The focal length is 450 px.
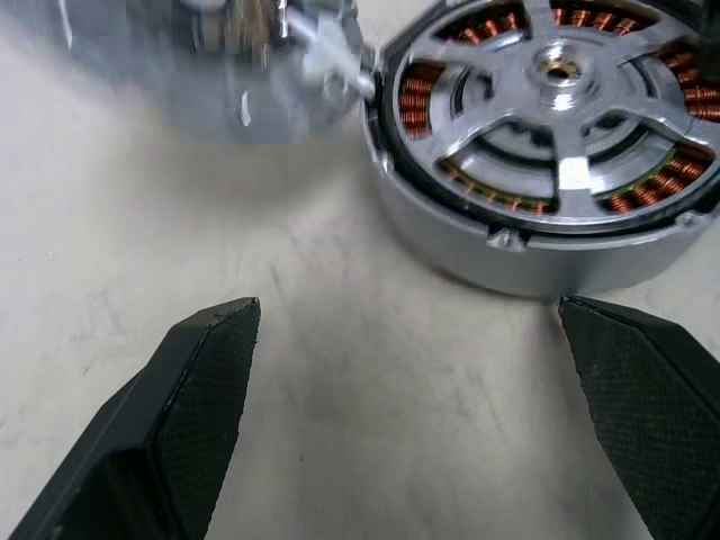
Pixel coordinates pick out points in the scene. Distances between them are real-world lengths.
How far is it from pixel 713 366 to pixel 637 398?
12 millimetres

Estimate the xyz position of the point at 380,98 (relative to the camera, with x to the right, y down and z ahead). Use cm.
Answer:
(0.4, -3.6, 9.1)

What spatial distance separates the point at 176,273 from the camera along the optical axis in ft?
0.366

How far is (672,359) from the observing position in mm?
62

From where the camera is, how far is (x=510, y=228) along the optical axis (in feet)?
0.246

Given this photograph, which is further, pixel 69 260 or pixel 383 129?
pixel 69 260

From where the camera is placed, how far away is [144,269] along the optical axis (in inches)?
4.52

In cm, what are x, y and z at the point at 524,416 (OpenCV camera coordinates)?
(3.0, 2.6, 8.0)

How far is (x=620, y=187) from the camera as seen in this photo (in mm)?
77

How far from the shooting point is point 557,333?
8.6cm

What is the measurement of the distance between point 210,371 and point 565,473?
0.061 m

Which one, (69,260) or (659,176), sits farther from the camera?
(69,260)

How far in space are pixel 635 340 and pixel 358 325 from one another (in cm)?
5.2

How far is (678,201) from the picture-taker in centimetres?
7.2

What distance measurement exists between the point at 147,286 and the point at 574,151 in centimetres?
10.1

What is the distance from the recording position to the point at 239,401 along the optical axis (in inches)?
3.53
